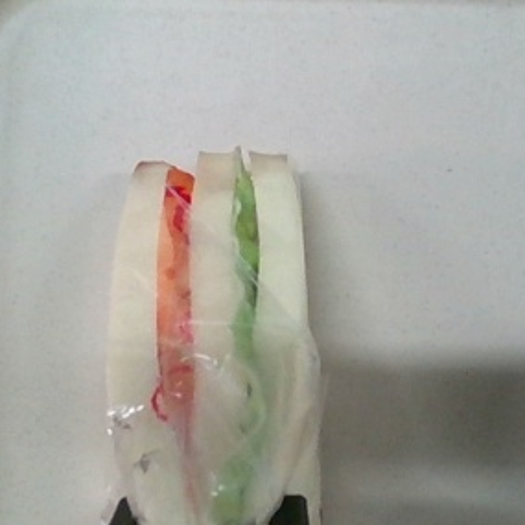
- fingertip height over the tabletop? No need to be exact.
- About 3 inches.
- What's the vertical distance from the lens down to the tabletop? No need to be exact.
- About 9 inches.
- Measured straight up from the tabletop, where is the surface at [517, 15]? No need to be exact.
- About 0 inches.
